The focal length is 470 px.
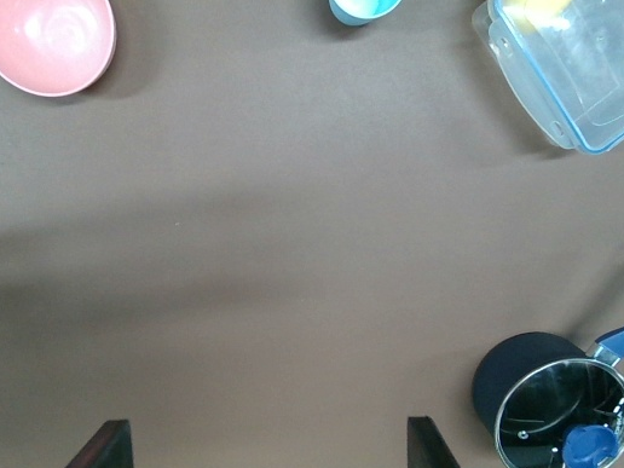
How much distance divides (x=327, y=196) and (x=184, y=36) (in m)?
0.235

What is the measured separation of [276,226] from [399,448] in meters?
0.354

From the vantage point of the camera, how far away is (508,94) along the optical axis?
54.5cm

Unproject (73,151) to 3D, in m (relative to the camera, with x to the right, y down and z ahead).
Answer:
(-0.273, -0.094, 0.530)

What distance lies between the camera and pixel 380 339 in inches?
23.59

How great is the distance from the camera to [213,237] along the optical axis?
560 mm

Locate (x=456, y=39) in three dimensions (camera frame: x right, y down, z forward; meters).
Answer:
(0.160, -0.216, 0.530)

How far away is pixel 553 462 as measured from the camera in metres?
0.572

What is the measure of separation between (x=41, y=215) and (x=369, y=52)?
1.385ft

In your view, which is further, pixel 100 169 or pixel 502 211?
pixel 502 211

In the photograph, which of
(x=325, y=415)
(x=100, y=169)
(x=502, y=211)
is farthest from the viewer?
(x=325, y=415)

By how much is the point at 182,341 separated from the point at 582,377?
505 mm

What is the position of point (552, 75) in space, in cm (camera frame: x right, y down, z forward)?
(25.3, -16.7, 50.2)

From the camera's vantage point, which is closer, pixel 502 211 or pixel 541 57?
pixel 541 57

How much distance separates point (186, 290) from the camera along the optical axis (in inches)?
22.50

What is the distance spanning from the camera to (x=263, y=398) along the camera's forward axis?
1.994 feet

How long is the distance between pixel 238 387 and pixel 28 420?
0.283 meters

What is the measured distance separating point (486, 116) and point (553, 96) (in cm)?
8.0

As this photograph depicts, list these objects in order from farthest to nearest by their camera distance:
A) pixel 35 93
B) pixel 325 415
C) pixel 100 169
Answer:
pixel 325 415
pixel 100 169
pixel 35 93

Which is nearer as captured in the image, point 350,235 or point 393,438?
point 350,235

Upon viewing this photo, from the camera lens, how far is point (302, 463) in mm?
632

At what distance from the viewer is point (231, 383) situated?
1.972ft

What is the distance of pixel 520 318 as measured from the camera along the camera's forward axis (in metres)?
0.604
